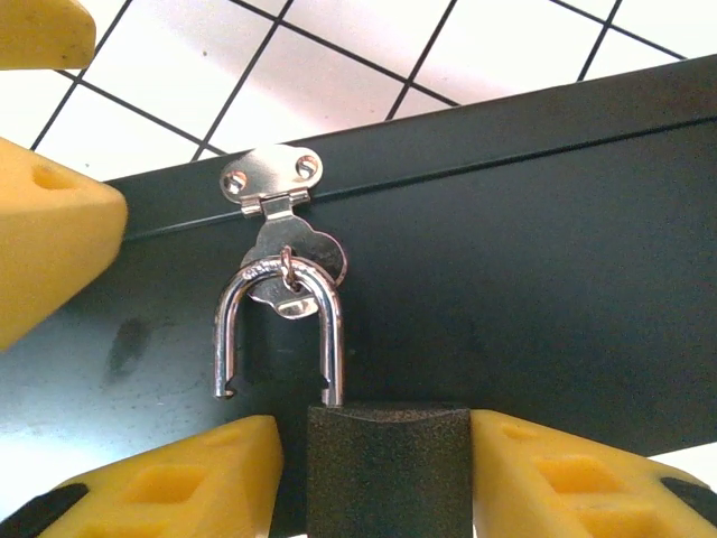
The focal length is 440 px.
> the depth at the padlock near (388, 471), in centimeters? Round it. Format: JSON
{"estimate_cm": 9}
> Quick one: depth of point (244, 460), in centimeters? Round it. Format: JSON
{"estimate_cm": 7}
> Distance, the silver hasp near (272, 179) to the padlock near (388, 471), in centimeters? Round it. Format: JSON
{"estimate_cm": 8}
> How far does the camera sit from point (120, 276), in centimeters? Round it. Format: JSON
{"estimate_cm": 12}
> What is the Euclidean distance between point (120, 276) and point (354, 379), in centimeters? Round it. Format: JSON
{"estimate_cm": 7}
> Using depth, how far is point (30, 503) from point (427, 416), in centimeters? Round it. Format: JSON
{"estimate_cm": 7}
